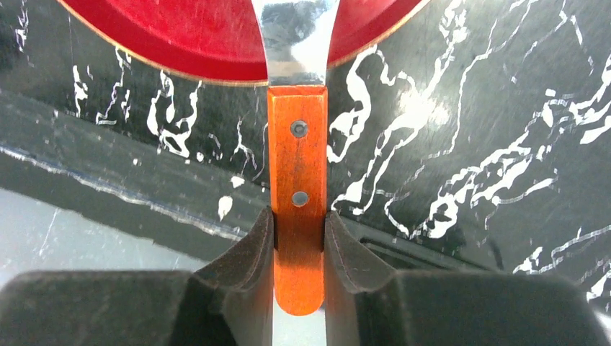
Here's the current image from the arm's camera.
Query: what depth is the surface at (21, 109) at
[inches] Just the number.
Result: 10.8
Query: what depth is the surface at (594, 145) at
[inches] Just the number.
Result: 8.4
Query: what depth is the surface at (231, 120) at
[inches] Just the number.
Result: 9.7
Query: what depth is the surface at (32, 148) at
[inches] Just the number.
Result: 11.7
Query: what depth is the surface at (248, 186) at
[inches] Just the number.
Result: 11.0
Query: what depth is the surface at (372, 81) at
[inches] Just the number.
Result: 8.5
